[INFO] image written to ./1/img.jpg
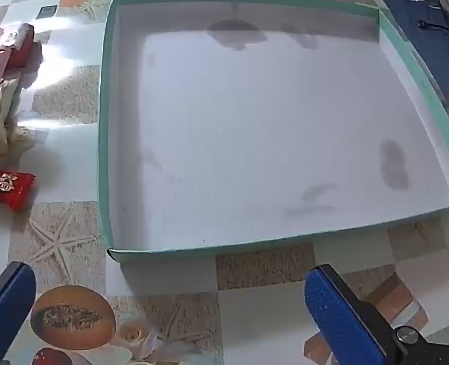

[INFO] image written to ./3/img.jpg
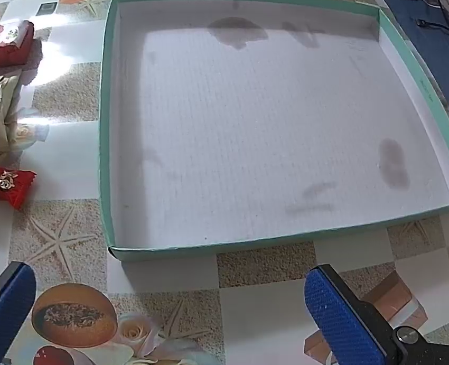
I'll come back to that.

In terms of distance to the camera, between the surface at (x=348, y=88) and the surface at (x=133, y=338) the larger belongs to the surface at (x=348, y=88).
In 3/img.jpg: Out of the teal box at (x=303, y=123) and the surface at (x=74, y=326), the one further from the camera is the teal box at (x=303, y=123).
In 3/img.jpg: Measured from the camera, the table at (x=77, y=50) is ten inches away.
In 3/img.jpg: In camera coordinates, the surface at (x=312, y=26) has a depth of twelve inches.
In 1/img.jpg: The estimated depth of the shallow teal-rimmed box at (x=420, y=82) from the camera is eleven inches.
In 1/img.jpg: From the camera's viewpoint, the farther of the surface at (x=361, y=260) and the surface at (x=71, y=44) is the surface at (x=71, y=44).
